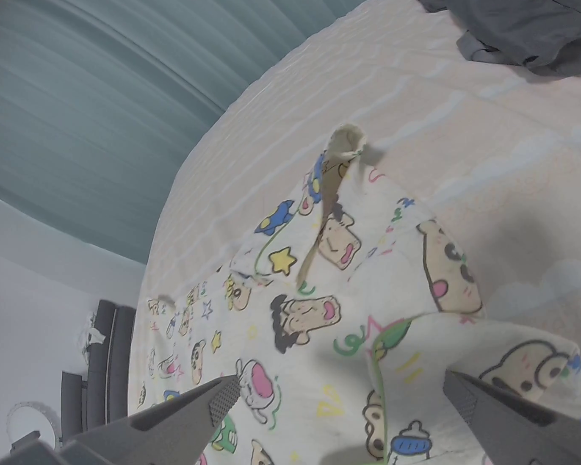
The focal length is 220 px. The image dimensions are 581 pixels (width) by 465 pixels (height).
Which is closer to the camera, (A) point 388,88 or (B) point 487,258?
(B) point 487,258

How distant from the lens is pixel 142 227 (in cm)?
179.0

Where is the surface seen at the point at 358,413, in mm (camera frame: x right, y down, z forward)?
(33, 97, 89)

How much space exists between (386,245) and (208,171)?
1.851 ft

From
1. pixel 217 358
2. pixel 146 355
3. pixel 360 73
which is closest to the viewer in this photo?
pixel 217 358

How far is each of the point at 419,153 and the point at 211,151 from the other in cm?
69.4

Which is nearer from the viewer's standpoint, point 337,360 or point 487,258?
point 487,258

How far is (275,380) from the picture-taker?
13.9 centimetres

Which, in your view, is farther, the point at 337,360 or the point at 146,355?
the point at 146,355

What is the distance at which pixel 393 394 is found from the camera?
0.071 metres

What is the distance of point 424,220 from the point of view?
10.0cm

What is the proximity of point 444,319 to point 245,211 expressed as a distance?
263 mm

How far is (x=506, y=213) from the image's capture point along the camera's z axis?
82 mm

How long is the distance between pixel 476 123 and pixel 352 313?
6.40 inches

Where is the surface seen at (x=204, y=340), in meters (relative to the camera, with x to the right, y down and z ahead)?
(-0.105, 0.120, 0.233)

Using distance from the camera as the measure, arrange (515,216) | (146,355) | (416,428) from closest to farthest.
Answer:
(416,428) < (515,216) < (146,355)

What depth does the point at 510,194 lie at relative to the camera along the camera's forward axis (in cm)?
8.4

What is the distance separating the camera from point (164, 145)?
130.3cm

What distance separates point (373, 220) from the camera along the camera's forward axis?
0.469 feet

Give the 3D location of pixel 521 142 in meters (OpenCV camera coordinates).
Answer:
(0.140, -0.066, 0.088)

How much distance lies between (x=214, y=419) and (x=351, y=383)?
7.5cm

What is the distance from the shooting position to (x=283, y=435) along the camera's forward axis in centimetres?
11.1

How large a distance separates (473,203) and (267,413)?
199 millimetres
